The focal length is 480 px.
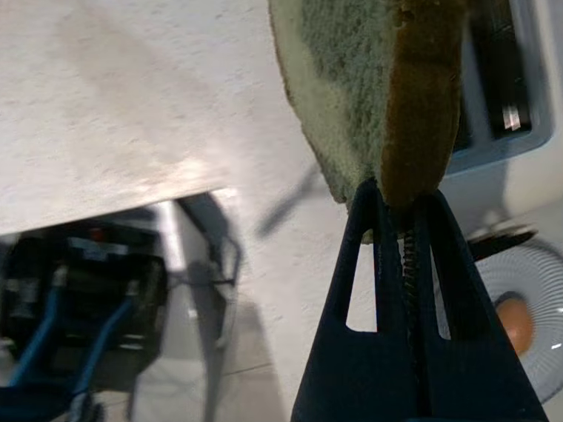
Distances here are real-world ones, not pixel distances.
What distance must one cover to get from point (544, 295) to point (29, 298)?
1.019 metres

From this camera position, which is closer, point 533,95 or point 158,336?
point 533,95

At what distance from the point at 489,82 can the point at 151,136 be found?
27.8 cm

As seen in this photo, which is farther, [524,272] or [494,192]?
[524,272]

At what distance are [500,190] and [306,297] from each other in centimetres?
22.7

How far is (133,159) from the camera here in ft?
1.404

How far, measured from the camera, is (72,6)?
15.95 inches

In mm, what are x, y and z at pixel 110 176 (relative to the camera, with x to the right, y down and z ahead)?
(-143, -29, 430)

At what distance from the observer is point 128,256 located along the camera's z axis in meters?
1.101

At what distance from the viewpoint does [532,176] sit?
0.281 m

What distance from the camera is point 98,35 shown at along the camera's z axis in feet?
1.344

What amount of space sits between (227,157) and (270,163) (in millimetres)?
37

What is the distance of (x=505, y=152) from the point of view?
0.279m

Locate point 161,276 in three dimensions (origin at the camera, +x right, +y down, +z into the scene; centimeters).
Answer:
(-26.1, 14.6, 110.5)

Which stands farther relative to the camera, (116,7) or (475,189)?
(116,7)

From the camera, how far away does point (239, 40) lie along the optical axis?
16.31 inches

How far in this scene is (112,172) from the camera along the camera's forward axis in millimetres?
429
